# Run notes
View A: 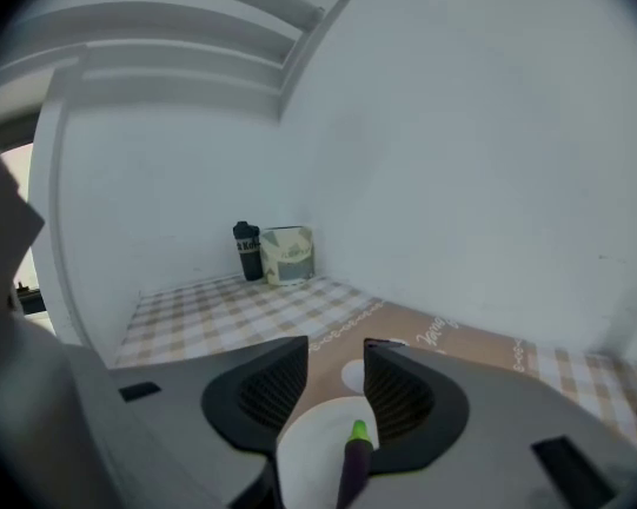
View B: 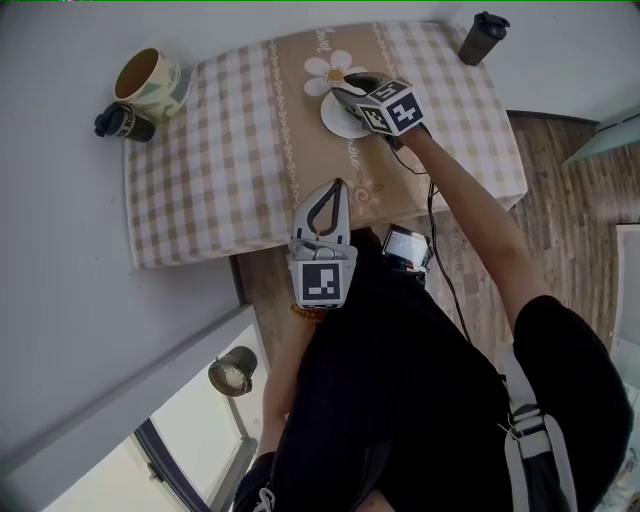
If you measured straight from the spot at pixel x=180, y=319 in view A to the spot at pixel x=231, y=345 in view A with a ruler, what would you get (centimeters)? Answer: approx. 20 centimetres
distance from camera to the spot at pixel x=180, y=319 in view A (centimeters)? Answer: approx. 38 centimetres
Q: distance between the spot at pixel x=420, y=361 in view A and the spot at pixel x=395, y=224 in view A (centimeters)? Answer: approx. 37 centimetres
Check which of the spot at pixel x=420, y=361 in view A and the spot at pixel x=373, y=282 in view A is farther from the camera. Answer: the spot at pixel x=373, y=282 in view A
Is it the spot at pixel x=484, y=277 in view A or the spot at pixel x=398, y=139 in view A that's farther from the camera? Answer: the spot at pixel x=398, y=139 in view A
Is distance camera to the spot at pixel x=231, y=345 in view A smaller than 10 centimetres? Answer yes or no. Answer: no
